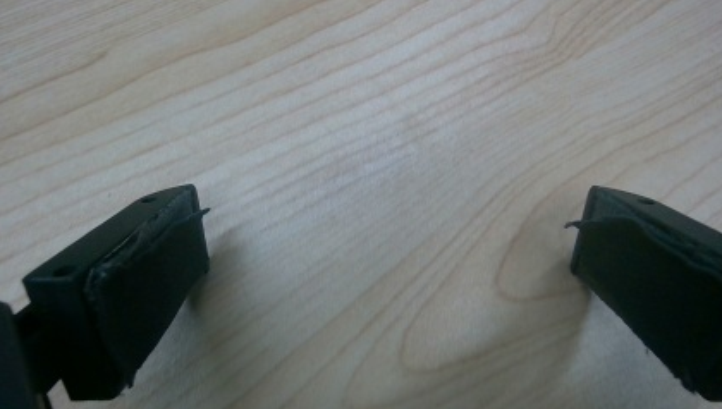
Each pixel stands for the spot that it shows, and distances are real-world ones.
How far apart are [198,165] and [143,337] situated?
0.055 meters

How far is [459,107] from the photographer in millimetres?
116

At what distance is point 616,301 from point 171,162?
0.115 m

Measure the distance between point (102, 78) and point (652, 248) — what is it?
0.492ft

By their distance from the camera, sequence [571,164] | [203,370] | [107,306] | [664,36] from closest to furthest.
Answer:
[107,306] < [203,370] < [571,164] < [664,36]

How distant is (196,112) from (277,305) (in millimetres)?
64

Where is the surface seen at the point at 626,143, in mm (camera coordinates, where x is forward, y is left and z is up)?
(112, -80, 18)

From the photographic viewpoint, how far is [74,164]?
10.5cm

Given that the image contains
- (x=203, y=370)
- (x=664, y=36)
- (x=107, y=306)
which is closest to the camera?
(x=107, y=306)

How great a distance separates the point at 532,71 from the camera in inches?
4.81

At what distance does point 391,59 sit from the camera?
4.81 inches

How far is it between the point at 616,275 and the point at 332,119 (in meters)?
0.082

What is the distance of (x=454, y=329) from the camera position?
0.091 m

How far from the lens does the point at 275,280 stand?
0.094 metres

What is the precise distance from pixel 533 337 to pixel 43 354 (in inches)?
3.77

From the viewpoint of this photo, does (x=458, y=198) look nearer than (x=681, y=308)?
No

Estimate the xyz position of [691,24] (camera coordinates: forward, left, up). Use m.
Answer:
(0.132, -0.117, 0.064)

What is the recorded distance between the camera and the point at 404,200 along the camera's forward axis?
0.103 metres

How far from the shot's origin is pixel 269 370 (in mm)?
86

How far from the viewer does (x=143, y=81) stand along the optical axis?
0.383 ft

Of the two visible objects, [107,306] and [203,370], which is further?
[203,370]

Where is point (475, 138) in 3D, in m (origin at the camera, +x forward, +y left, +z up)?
(0.111, -0.034, 0.020)

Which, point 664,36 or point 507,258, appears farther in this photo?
point 664,36
